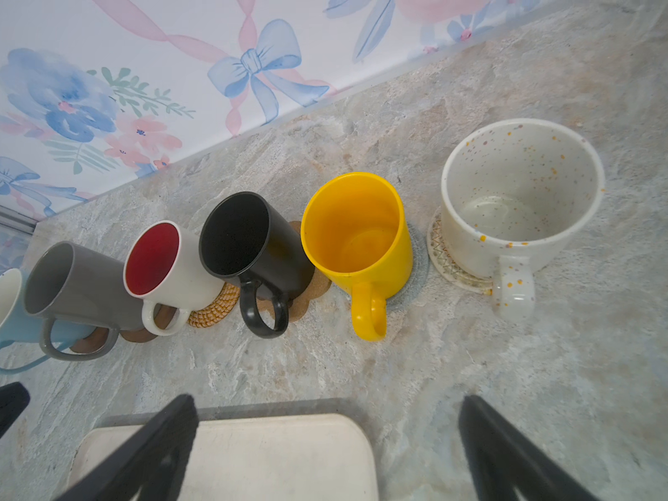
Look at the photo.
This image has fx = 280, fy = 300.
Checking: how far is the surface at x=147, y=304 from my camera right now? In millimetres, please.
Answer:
301mm
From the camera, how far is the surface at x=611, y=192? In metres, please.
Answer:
0.253m
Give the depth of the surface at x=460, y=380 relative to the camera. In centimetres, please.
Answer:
24.3cm
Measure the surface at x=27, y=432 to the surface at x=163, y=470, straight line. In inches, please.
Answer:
21.9in
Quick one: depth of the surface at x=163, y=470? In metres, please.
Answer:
0.077m
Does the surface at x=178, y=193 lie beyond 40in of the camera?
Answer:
No
